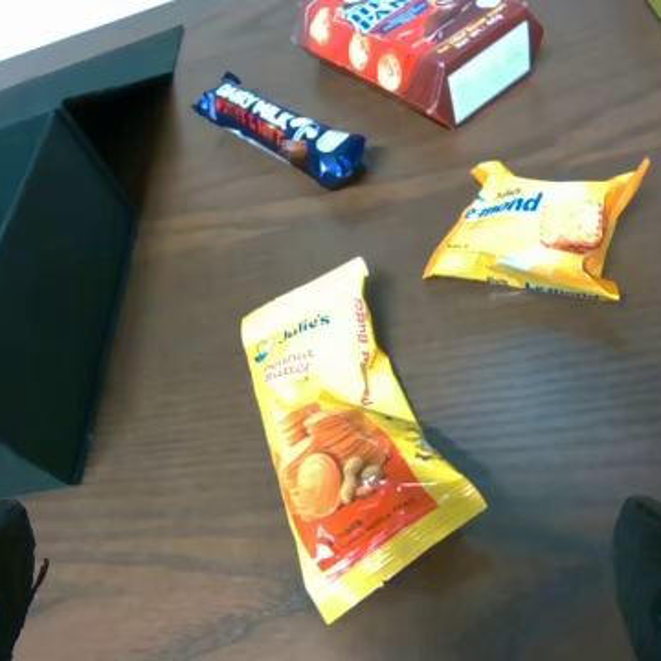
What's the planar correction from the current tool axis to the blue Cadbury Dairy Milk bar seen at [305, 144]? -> 0.6 cm to the left, 2.9 cm up
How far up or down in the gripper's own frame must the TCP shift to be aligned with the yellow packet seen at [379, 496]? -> 5.9 cm down
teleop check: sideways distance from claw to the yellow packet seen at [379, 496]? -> 2.1 cm to the right
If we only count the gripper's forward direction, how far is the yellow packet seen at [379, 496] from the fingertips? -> 8.1 cm
